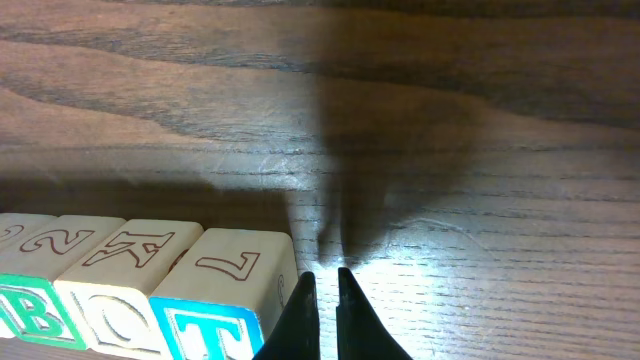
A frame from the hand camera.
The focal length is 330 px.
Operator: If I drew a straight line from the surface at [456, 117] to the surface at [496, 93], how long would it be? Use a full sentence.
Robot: A string stretched from the surface at [456, 117] to the surface at [496, 93] would measure 0.010 m.
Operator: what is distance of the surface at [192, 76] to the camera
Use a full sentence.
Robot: The camera's distance to the surface at [192, 76] comes out to 0.085 m.
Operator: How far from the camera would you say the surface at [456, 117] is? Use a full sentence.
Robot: Measured from the camera, the surface at [456, 117] is 0.076 m away.
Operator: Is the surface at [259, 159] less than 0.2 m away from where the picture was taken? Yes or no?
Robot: yes
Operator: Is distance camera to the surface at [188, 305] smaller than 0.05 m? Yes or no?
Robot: no
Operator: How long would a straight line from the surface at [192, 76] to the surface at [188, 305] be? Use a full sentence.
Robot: A straight line from the surface at [192, 76] to the surface at [188, 305] would be 0.058 m long.
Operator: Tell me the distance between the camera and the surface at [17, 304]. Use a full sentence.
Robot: The estimated depth of the surface at [17, 304] from the camera is 0.097 m.
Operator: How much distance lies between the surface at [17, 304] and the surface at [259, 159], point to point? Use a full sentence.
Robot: Taking depth into account, the surface at [17, 304] and the surface at [259, 159] are 0.085 m apart.
